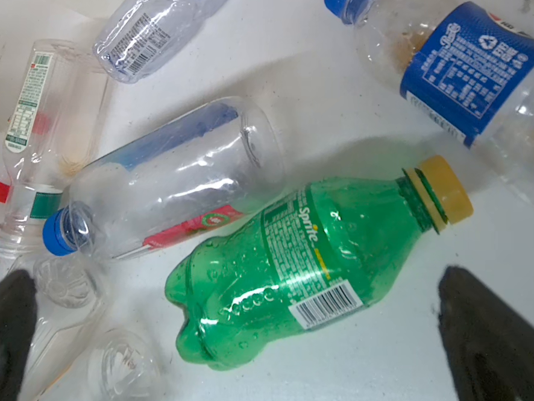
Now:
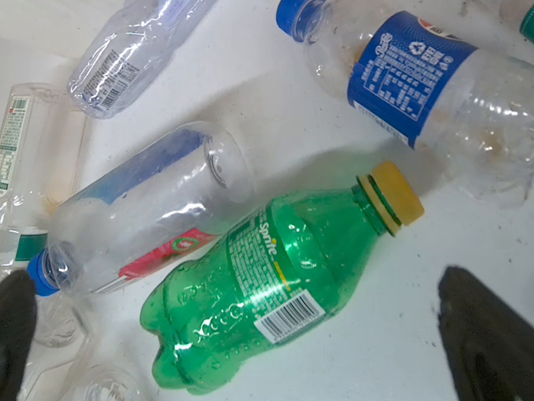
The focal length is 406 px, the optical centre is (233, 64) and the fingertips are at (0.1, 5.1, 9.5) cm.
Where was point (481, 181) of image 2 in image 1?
out of view
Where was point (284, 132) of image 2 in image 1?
[320, 115]
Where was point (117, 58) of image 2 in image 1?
[149, 22]
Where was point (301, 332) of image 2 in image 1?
[334, 321]
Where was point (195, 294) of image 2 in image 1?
[226, 271]
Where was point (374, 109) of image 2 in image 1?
[430, 101]
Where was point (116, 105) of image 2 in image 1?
[142, 70]
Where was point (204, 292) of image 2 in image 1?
[233, 270]
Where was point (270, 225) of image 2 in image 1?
[311, 211]
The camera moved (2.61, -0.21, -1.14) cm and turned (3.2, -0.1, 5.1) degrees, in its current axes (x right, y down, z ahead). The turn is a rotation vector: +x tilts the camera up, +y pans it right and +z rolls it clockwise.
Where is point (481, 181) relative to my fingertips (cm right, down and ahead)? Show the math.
In image 1: out of view, so can't triangulate
Depth ~ 17.7 cm
Right of the camera ~ 10.8 cm
Down from the camera ~ 4.8 cm
Offset = (right, down, depth) - fingertips = (10.8, 4.8, 17.7) - (0.1, 5.1, 9.5) = (10.7, -0.3, 8.2) cm
If I closed now, would that point be between the fingertips? no
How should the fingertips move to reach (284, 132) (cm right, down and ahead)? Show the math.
In image 1: (320, 115)
Lens distortion: small
Corrected for the turn = (320, 115) rotated by (-3.2, 0.1, -5.1) degrees = (327, 130)
Shift in x = 327 - 284 = 43 px
Pixels from centre = 327 - 233 = 94 px
Depth = (focal length * move right - pixels from centre * move ahead) / shift = (406 * 2.61 - 94 * (-1.14)) / 43 = (1059.66 - (-107.16)) / 43 = 1166.82 / 43 = 27.1 cm
Right of the camera ~ 3.4 cm
Down from the camera ~ 4.2 cm
Offset = (right, down, depth) - fingertips = (3.4, 4.2, 27.1) - (0.1, 5.1, 9.5) = (3.3, -0.9, 17.6) cm
If I closed now, would that point be between the fingertips? no
